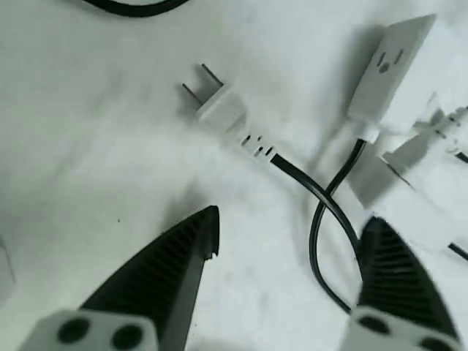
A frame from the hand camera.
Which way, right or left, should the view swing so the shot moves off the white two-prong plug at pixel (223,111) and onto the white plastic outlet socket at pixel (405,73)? right
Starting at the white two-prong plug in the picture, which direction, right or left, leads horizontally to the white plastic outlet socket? right
